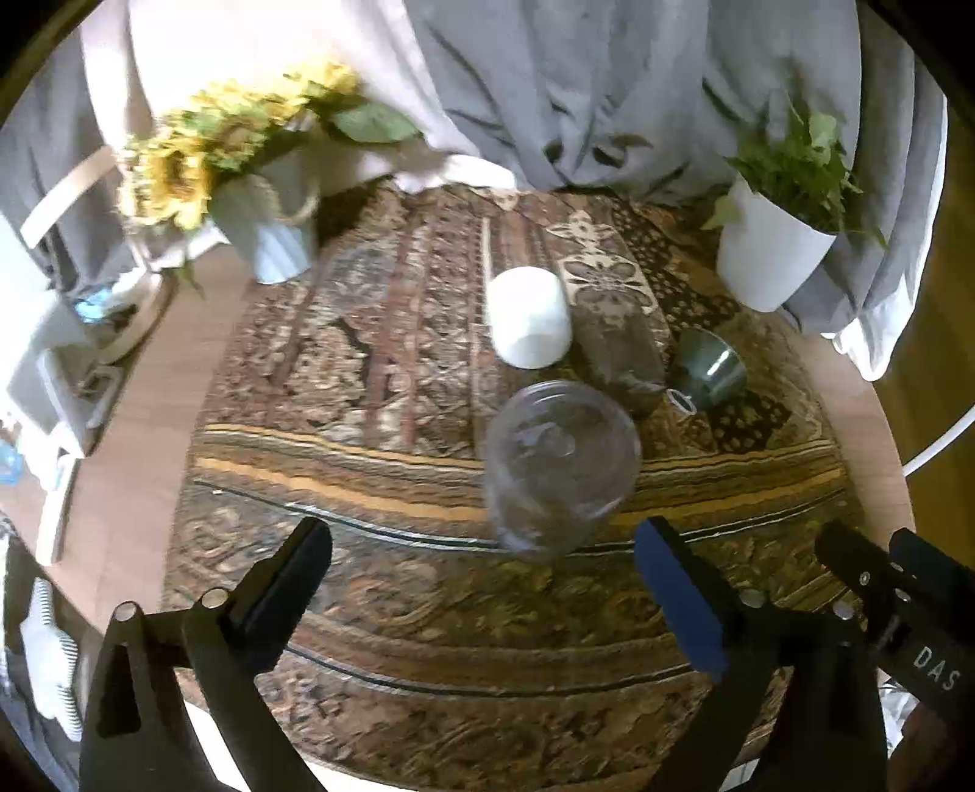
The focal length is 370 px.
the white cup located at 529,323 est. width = 6.5 centimeters
